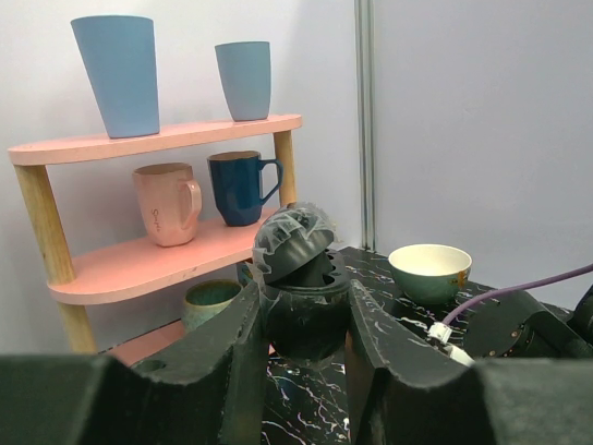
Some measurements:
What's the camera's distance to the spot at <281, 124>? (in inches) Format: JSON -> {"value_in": 24.5}
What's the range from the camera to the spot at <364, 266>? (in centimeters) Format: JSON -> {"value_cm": 97.9}
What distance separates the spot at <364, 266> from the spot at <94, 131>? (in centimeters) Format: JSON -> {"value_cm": 61.4}
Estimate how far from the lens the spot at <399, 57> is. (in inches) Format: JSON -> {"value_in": 37.0}
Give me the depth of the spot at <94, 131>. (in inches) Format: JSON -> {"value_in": 26.1}
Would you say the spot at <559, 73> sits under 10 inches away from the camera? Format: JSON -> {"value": false}
